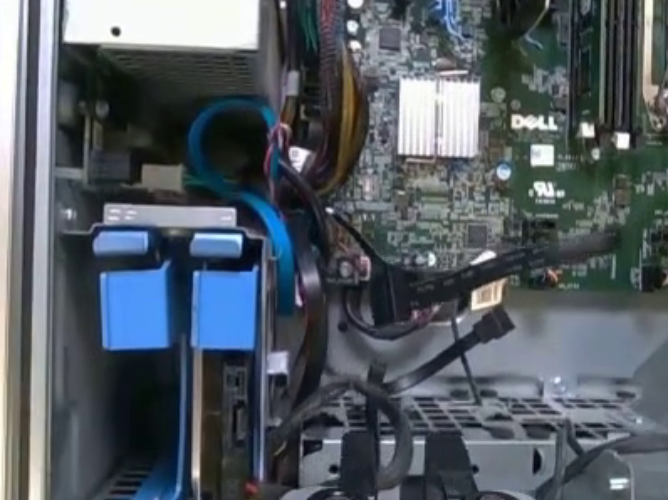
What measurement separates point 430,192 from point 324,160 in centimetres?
8.6

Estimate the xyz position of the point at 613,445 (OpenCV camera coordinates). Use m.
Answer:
(0.109, 0.077, 0.256)

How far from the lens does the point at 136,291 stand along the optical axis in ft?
0.726

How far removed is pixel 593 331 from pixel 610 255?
0.045 m

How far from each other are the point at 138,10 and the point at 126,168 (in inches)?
2.14

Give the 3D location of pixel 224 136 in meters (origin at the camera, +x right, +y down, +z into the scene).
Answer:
(-0.049, -0.051, 0.299)

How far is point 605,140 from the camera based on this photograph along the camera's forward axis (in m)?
0.346

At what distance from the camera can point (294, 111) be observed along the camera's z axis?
1.173 feet

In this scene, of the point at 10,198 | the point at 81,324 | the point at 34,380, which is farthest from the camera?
the point at 10,198

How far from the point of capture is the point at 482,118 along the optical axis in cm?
36.1

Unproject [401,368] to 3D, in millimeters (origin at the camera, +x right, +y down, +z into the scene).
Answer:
(38, 66, 370)

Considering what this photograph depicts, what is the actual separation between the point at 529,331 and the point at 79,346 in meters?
0.244

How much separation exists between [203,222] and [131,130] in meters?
0.062

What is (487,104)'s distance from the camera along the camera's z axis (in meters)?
0.361

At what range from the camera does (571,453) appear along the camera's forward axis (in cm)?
28.1

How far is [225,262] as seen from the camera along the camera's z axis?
22.7 cm

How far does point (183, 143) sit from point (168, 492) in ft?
0.486

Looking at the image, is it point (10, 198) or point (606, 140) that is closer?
point (606, 140)

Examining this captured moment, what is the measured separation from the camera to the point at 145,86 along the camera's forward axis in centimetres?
26.0

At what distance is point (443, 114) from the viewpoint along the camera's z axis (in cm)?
35.4

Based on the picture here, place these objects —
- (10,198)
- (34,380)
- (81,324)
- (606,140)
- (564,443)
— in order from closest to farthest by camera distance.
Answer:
(34,380), (81,324), (564,443), (606,140), (10,198)

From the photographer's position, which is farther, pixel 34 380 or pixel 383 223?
pixel 383 223
